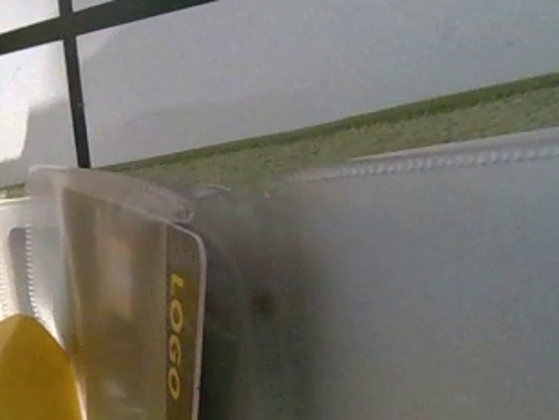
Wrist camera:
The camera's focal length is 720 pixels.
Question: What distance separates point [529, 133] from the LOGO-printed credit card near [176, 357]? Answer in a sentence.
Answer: distance from point [529, 133] to the LOGO-printed credit card near [176, 357] is roughly 5.3 cm

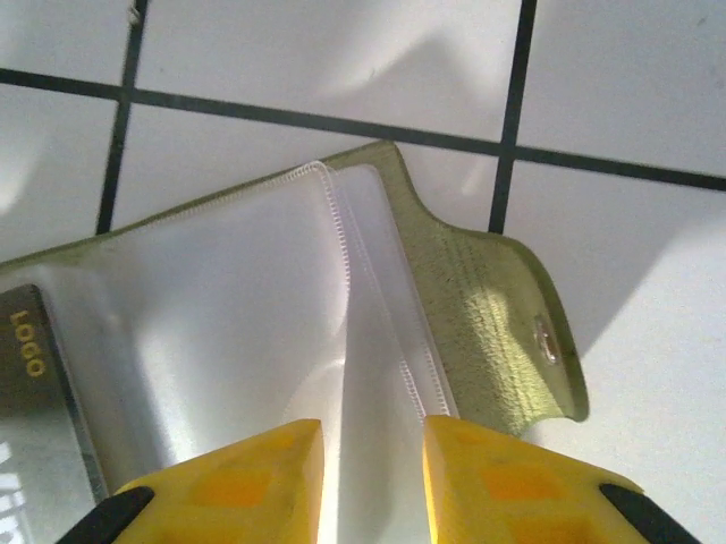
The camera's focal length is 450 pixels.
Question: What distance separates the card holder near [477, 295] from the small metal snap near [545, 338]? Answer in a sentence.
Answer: distance from the card holder near [477, 295] to the small metal snap near [545, 338] is roughly 2.0 cm

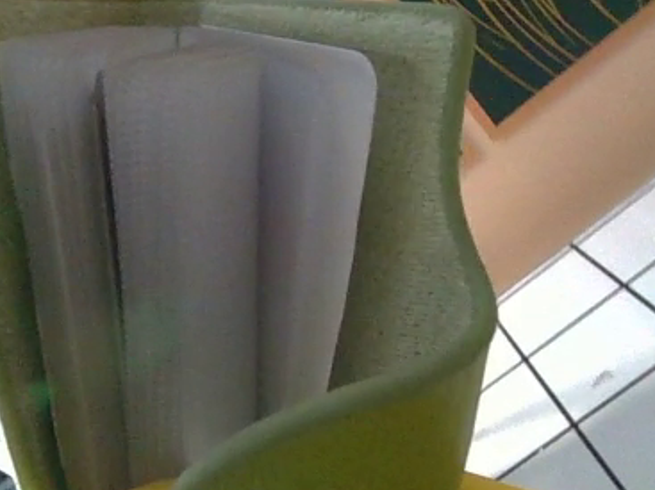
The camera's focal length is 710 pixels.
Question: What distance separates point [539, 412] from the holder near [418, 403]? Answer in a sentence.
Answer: distance from point [539, 412] to the holder near [418, 403] is roughly 50.8 cm

